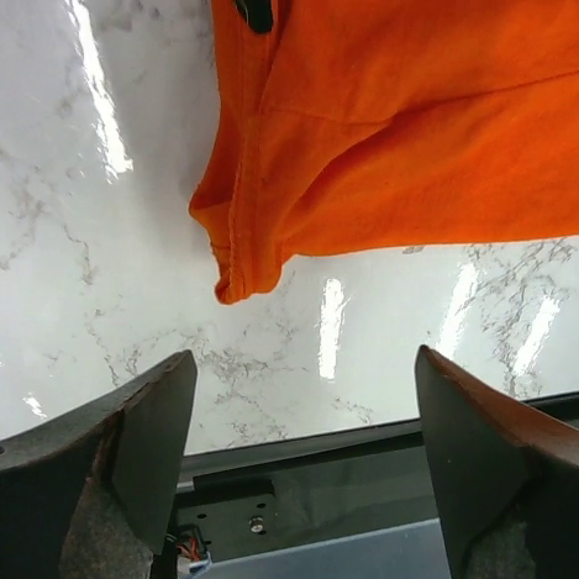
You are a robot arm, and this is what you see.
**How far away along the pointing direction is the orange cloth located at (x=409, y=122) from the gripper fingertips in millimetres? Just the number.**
74

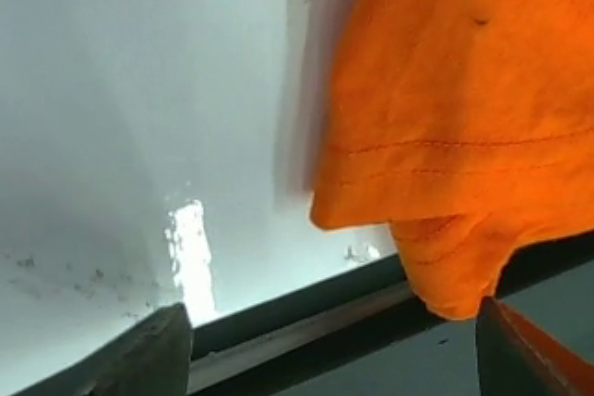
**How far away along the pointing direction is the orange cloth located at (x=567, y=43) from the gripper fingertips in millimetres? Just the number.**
53

